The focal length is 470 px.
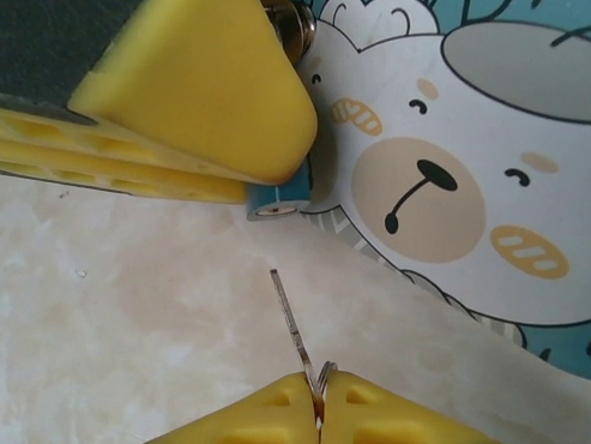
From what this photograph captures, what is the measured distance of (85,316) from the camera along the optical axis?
213mm

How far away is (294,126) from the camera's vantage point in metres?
0.083

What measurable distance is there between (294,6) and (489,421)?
0.462ft

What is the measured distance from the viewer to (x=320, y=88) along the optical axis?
97mm

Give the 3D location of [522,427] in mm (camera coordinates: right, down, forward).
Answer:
(74, 68, 151)

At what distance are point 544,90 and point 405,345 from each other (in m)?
0.131

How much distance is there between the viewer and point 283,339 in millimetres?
187

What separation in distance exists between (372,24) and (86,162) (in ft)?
0.194

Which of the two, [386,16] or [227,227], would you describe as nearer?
[386,16]

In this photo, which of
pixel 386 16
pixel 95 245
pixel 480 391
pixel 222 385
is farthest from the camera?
pixel 95 245

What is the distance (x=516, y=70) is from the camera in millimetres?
63

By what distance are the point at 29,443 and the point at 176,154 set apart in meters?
0.172

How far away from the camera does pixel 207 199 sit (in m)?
0.111

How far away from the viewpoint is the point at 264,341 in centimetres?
18.8

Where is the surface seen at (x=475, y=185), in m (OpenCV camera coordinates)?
(0.028, -0.006, 0.072)

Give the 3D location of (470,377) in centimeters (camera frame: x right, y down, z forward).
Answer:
(6.2, 5.5, 16.3)

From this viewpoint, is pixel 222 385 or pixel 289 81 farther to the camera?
pixel 222 385

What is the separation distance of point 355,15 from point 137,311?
0.545 ft

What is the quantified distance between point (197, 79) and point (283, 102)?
0.69 inches

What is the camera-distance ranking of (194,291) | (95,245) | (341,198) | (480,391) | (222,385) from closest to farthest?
(341,198) < (480,391) < (222,385) < (194,291) < (95,245)

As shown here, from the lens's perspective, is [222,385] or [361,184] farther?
[222,385]

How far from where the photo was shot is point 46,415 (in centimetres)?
19.0

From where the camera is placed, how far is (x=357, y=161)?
0.093 meters
